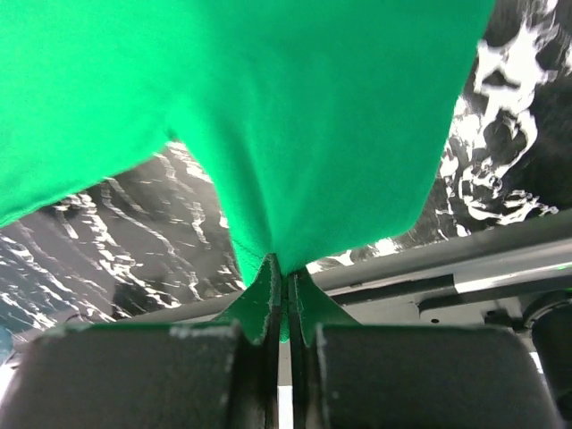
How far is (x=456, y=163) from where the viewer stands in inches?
7.77

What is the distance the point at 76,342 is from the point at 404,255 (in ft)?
0.802

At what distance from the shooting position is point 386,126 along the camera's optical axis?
18.7cm

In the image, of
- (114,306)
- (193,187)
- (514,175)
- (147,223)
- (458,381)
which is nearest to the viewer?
(458,381)

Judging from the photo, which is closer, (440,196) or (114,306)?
(440,196)

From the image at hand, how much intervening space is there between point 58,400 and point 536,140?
217 millimetres

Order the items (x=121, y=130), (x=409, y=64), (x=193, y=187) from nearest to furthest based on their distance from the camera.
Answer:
(x=409, y=64)
(x=121, y=130)
(x=193, y=187)

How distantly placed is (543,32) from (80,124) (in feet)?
0.897

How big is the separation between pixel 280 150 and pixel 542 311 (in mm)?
201

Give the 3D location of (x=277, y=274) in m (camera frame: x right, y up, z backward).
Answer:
(-0.004, -0.019, -0.119)

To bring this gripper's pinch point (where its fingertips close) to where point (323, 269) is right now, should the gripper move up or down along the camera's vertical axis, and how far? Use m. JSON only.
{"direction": "down", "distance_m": 0.022}

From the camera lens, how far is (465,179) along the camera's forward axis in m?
0.202

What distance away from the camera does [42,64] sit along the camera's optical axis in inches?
8.73

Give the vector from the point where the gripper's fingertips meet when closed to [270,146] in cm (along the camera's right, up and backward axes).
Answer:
(-1.0, 6.2, -5.8)

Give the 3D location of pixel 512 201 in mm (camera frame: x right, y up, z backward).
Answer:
(131, 10, -203)

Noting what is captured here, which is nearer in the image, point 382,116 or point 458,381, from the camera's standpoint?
point 458,381

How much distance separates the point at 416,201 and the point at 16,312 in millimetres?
576

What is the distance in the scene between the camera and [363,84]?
0.580 feet

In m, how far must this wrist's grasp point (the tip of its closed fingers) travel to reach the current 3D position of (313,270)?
0.139

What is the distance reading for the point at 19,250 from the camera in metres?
0.387

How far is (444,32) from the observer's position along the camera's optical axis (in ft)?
0.516

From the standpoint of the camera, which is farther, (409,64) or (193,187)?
(193,187)

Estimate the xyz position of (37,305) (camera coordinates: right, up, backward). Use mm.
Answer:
(-343, -118, -470)

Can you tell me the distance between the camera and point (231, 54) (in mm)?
185

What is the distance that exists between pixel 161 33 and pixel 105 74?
5.3 cm

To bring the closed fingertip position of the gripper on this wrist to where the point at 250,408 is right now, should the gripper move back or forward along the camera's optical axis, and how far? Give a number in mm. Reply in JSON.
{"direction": "back", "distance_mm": 98}

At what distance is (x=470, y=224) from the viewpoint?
22.1 centimetres
